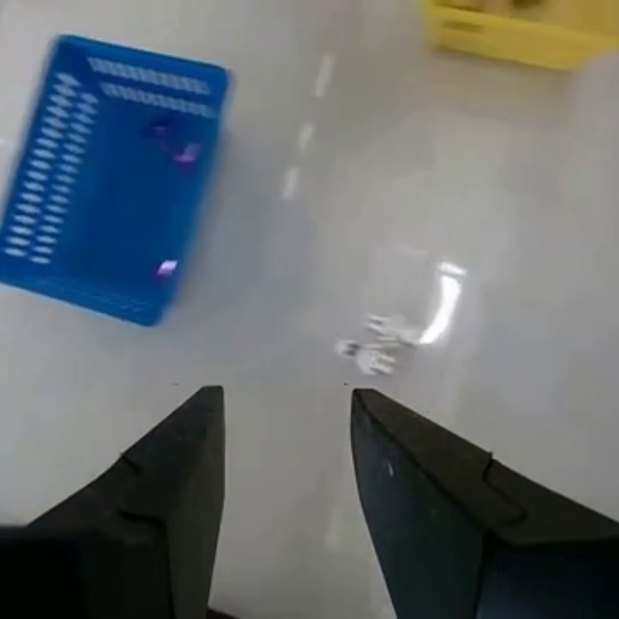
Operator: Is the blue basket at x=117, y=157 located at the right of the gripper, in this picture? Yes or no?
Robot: no
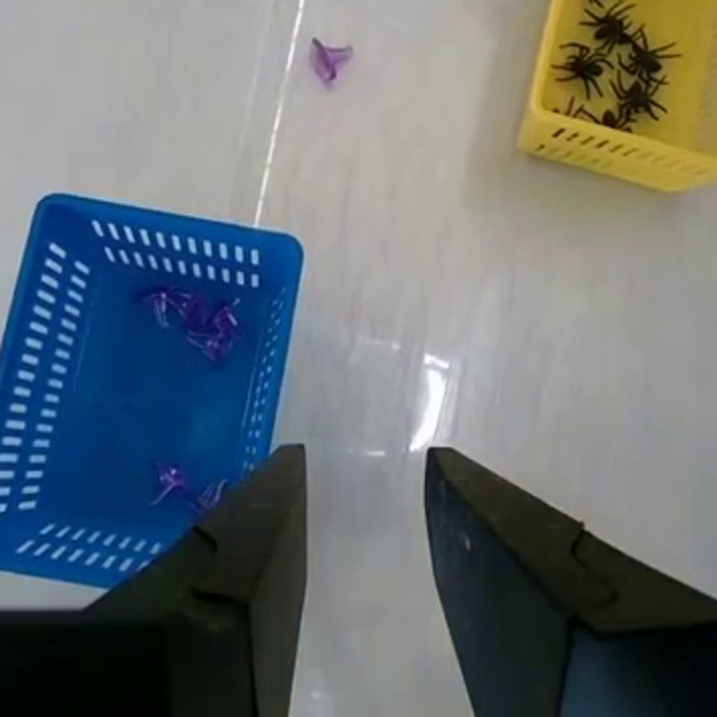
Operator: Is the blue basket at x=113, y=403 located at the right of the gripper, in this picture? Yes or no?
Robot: no
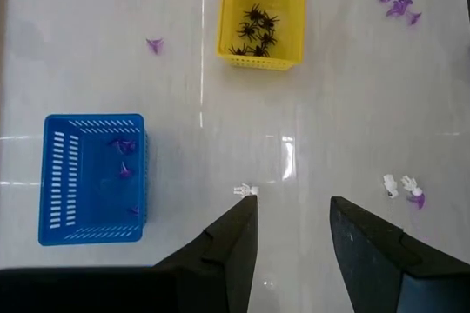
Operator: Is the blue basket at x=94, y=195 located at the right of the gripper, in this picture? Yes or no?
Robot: no
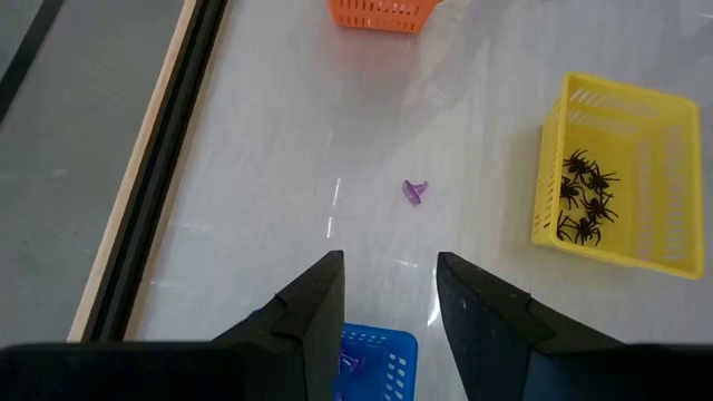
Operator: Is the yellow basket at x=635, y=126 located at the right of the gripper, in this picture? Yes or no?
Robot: yes
